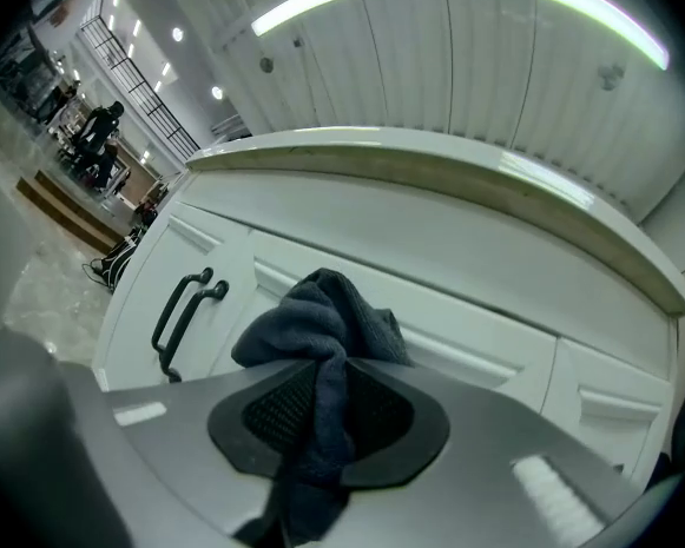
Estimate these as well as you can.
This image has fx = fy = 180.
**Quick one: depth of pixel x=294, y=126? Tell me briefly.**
2.126 metres or so.

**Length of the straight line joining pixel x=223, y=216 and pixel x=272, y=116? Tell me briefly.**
~3.072 metres

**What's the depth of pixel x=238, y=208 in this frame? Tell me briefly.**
Close to 0.192 metres.

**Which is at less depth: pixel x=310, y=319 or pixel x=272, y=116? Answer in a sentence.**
I'd say pixel x=310, y=319.

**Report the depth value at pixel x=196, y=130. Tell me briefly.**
Maybe 3.634 metres.

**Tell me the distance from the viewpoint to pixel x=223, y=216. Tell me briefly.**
Roughly 0.195 metres.

